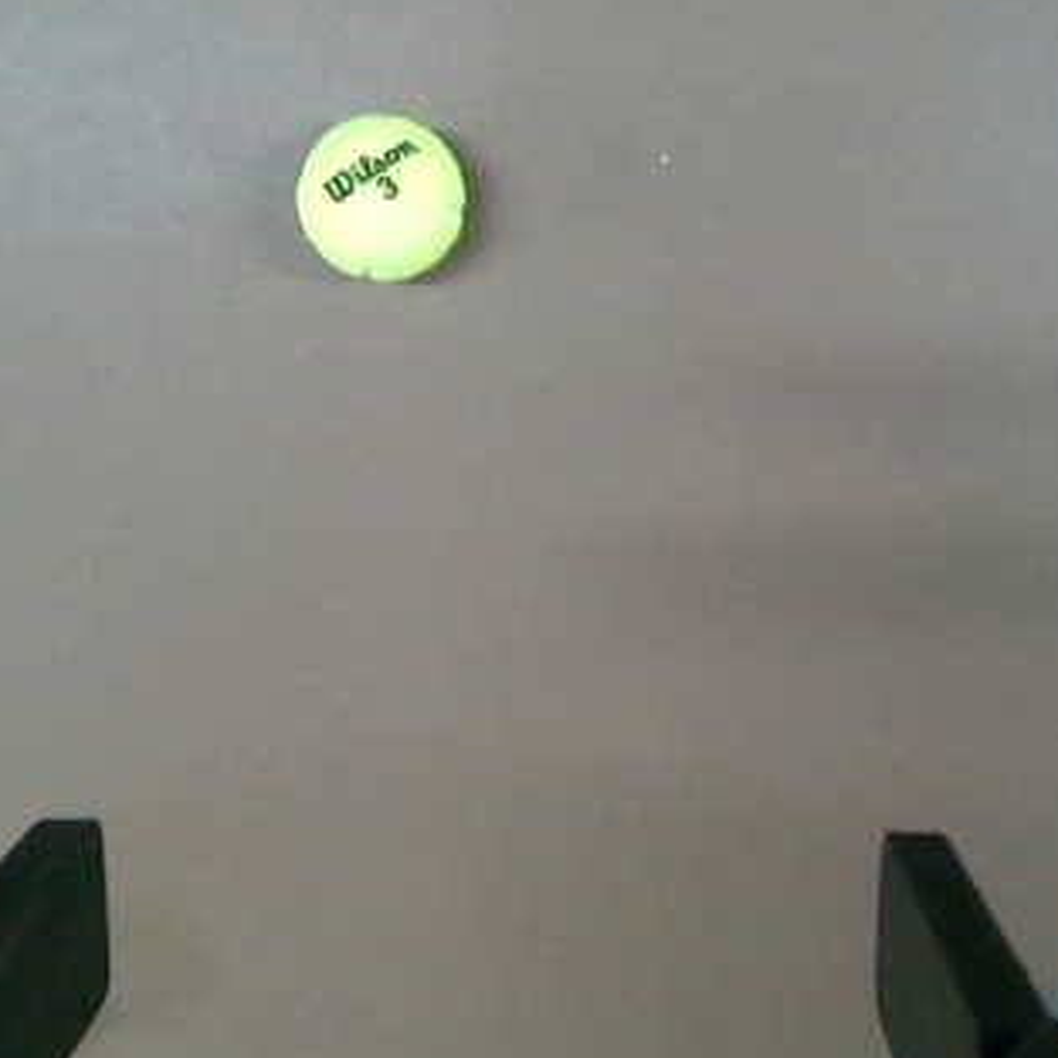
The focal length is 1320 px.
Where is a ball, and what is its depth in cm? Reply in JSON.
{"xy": [381, 191], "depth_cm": 52.7}
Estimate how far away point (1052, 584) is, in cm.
61.8
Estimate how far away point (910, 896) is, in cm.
13.8
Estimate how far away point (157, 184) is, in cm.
58.3
